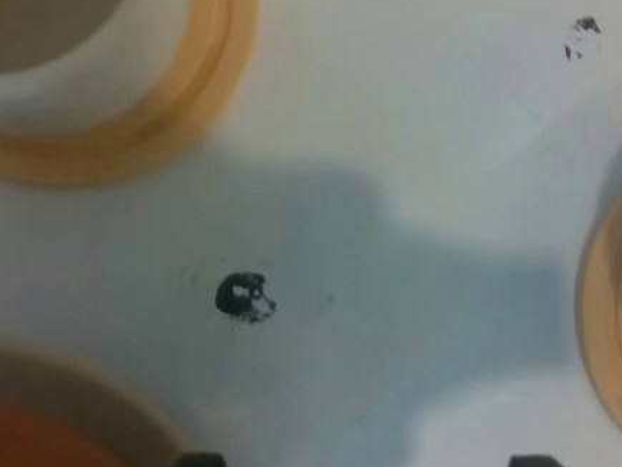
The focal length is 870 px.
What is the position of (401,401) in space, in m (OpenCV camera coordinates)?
(0.018, 0.033, 0.172)

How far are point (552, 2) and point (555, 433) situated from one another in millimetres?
87

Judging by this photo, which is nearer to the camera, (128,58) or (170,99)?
(128,58)

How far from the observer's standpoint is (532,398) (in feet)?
0.569

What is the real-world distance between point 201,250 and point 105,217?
0.063 ft

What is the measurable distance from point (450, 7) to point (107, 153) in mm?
73

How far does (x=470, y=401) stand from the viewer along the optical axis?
17.3cm

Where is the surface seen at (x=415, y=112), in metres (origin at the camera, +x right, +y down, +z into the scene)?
(0.021, -0.024, 0.175)

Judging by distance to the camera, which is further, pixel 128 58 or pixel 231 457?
pixel 231 457

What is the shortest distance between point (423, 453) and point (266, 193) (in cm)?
6.0

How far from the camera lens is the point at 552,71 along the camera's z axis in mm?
177

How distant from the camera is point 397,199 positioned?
174 mm

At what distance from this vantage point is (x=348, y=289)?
0.172 m

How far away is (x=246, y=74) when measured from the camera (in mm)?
172

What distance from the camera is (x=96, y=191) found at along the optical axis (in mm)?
170

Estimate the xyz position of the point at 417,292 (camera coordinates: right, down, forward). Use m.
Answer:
(0.021, 0.012, 0.173)

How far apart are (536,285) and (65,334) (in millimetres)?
93

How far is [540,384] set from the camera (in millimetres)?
174

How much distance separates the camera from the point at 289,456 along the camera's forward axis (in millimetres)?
170

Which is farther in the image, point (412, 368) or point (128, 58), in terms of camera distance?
point (412, 368)

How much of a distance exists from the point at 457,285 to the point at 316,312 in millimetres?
29
